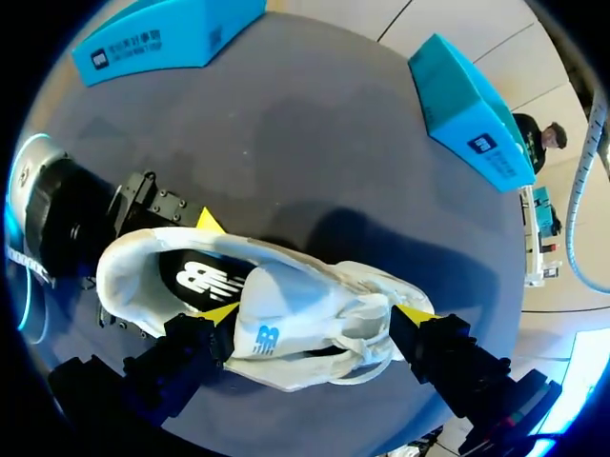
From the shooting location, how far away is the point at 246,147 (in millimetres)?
201

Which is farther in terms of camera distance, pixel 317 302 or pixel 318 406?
pixel 318 406

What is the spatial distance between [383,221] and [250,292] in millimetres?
192

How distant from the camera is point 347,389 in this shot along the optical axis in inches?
7.77

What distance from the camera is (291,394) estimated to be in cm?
17.7

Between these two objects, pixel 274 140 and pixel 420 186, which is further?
pixel 420 186

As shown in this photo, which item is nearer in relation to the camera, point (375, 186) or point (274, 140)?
point (274, 140)

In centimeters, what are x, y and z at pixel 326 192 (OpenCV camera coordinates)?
(1.0, -4.7, 22.3)

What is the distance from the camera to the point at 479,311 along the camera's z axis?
30.2 cm

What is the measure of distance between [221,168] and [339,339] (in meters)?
0.196

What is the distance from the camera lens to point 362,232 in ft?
0.757

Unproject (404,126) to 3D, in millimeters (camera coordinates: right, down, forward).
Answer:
(149, -187, 287)

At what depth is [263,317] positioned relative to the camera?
9.9 cm

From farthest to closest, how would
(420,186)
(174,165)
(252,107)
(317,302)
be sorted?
(420,186)
(252,107)
(174,165)
(317,302)

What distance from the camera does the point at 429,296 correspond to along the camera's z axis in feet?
0.831

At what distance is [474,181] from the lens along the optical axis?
0.344m

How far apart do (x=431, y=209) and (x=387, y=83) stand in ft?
0.880

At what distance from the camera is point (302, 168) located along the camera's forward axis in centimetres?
21.8

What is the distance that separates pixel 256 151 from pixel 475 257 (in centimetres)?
41.8

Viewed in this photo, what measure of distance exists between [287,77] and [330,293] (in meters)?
0.299

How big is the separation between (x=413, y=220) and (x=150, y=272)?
0.991ft

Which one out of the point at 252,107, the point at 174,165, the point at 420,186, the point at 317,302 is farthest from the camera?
the point at 420,186

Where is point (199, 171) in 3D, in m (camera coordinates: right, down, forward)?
(-0.127, -0.067, 0.182)
